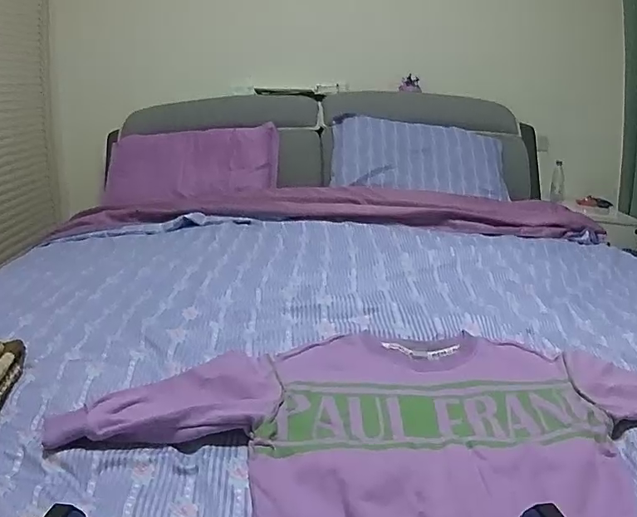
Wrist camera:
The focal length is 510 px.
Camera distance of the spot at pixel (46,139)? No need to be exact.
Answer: 2.3 metres.
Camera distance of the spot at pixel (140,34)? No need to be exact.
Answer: 2.3 metres.
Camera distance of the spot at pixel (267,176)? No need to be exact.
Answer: 2.0 metres.
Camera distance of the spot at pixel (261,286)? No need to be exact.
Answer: 0.8 metres.
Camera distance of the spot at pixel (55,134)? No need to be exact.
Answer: 2.4 metres.
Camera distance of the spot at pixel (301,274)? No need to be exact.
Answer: 0.9 metres.
